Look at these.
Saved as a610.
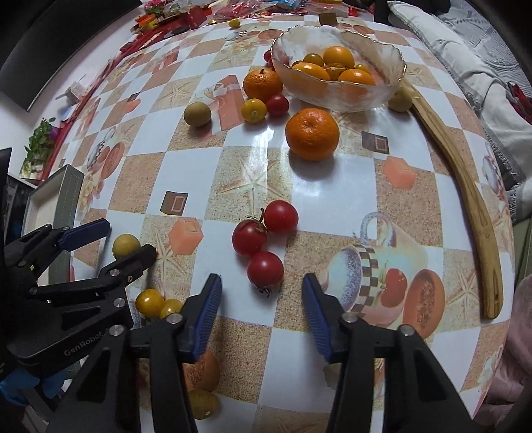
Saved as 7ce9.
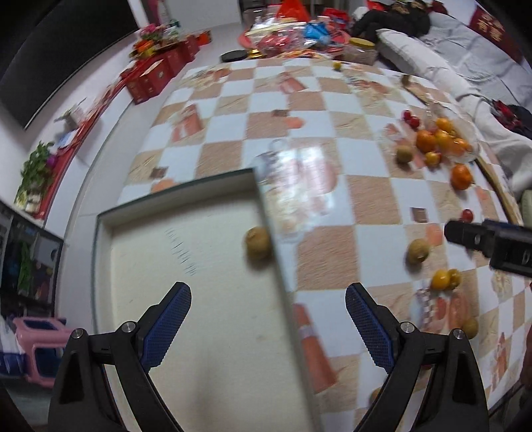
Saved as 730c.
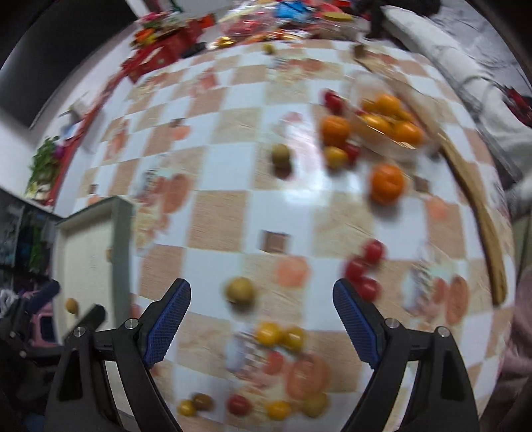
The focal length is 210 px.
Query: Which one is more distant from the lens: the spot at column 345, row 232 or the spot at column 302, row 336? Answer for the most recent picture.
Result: the spot at column 345, row 232
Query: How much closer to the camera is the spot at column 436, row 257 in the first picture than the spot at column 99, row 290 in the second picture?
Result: 5.8 centimetres
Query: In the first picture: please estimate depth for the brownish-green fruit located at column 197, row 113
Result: 15.8 centimetres
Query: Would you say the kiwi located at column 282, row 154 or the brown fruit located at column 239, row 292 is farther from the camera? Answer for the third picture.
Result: the kiwi
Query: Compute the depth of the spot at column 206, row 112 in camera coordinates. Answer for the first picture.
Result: 15.9 centimetres
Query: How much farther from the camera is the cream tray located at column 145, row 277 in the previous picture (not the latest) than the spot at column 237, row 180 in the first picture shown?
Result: 4.0 centimetres
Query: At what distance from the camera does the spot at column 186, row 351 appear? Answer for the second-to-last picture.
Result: 16.1 centimetres
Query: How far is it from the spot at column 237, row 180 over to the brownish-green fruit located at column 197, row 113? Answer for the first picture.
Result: 7.7 centimetres
